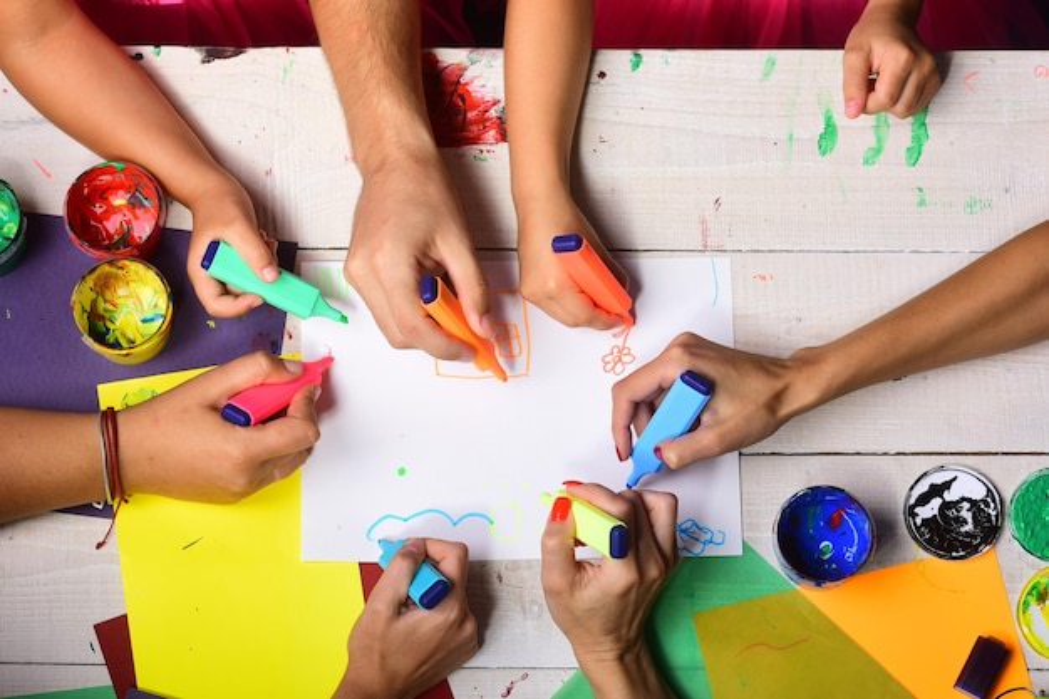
The felt-tip pen at (268, 290) is at a depth of 102.6 centimeters.
The camera is separated from the pink marker at (272, 396) by 102.2 centimeters.
The estimated depth of the blue marker at (669, 421) from the camera is 99.1 centimeters.
The point at (840, 321) appears at a camera distance of 107.9 centimeters.
The point at (10, 594) is at a depth of 103.1 centimeters.
Seen from the camera, the point at (587, 114) lies at a depth of 109.6 centimeters.
